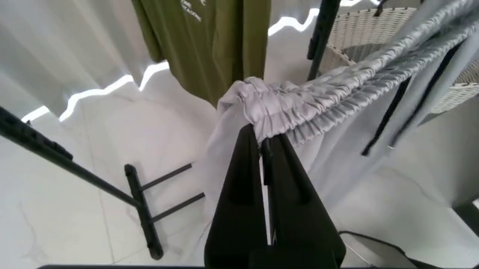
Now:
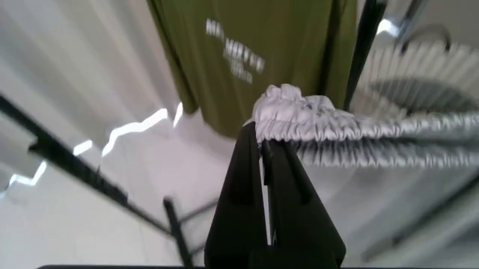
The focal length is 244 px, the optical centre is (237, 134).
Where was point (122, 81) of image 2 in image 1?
[77, 38]
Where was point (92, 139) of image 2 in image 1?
[47, 104]
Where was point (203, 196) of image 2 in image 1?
[168, 163]
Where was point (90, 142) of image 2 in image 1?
[45, 107]
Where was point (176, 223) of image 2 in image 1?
[138, 190]
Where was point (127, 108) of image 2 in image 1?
[86, 70]
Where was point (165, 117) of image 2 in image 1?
[131, 82]
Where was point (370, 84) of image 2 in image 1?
[343, 48]
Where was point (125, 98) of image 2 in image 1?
[82, 57]
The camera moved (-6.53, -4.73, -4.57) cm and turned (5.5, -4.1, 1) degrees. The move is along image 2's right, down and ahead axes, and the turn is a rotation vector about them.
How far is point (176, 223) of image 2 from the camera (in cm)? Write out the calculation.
Same point in image 1: (138, 190)
Lens distortion: small
Without the rotation = (138, 190) rotated by (-5.5, 4.1, -1) degrees = (157, 215)
Disparity in x = 157 - 176 = -19 px
Pixels from centre = 157 - 237 = -80 px
Depth = (focal length × move right - pixels from centre × move ahead) / disparity = (244 × (-6.53) - (-80) × (-4.57)) / (-19) = (-1593.32 - 365.6) / (-19) = -1958.92 / (-19) = 103.1 cm
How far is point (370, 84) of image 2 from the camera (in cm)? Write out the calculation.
Same point in image 1: (343, 48)
Lens distortion: small
Without the rotation = (343, 48) rotated by (-5.5, 4.1, -1) degrees = (360, 69)
Disparity in y = 69 - 84 = -15 px
Pixels from centre = 69 - 134 = -65 px
Depth = (focal length × move down - pixels from centre × move ahead) / disparity = (244 × (-4.73) - (-65) × (-4.57)) / (-15) = (-1154.12 - 297.05) / (-15) = -1451.17 / (-15) = 96.7 cm
